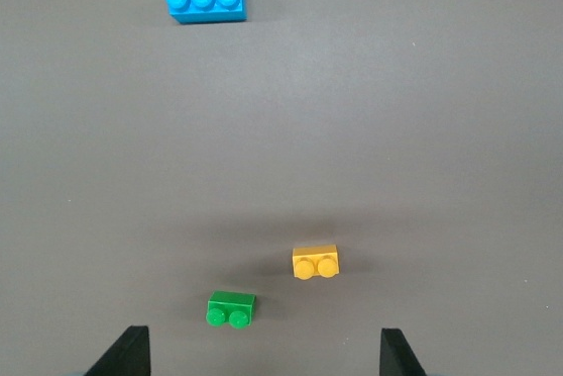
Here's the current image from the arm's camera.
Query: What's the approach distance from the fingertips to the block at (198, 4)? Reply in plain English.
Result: It's 33.5 cm.
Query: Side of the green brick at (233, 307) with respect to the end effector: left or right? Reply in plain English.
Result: Left, that's it.
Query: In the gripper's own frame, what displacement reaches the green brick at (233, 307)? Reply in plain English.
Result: Shift 6.9 cm to the left, 13.1 cm down and 35.6 cm forward.
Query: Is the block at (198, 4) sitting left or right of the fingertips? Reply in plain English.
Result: Should be left.
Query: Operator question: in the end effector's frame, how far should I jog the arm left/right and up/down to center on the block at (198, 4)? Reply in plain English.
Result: To center the block at (198, 4) on the tool axis, the gripper moves 10.4 cm to the left and 25.8 cm up.
